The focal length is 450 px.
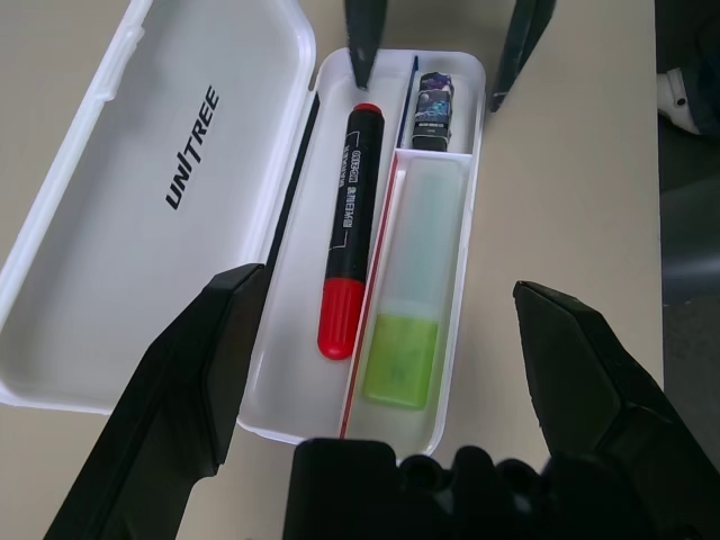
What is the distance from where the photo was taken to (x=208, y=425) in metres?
0.084

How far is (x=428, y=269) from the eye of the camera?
0.193 metres

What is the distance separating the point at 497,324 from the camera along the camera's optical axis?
182 millimetres

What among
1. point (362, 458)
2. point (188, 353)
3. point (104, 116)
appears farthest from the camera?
point (104, 116)

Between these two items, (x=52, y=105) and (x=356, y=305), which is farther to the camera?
(x=52, y=105)

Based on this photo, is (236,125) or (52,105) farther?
(52,105)

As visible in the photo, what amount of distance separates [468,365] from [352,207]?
0.085 meters

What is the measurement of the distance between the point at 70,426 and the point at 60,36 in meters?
0.266

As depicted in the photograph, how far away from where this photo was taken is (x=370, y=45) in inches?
7.74

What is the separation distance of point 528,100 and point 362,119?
0.274 feet

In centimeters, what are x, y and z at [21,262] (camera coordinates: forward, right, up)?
(12.0, -9.1, 0.2)

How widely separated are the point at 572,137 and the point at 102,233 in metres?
0.202

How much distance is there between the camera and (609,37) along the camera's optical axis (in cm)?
22.8

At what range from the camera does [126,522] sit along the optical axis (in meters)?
0.063

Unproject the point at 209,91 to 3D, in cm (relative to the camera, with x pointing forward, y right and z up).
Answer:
(17.9, -6.0, 7.3)

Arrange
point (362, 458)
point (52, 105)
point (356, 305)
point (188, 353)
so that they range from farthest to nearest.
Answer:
point (52, 105) → point (356, 305) → point (188, 353) → point (362, 458)

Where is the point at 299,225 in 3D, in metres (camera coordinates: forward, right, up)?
(0.211, -0.028, 0.022)

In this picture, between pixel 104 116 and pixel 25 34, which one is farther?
pixel 25 34

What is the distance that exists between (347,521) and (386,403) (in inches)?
4.84

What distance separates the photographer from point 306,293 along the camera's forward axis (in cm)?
19.8

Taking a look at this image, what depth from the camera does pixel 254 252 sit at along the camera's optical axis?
19.8 cm

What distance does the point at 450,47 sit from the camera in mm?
242

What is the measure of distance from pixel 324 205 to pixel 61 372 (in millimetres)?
126
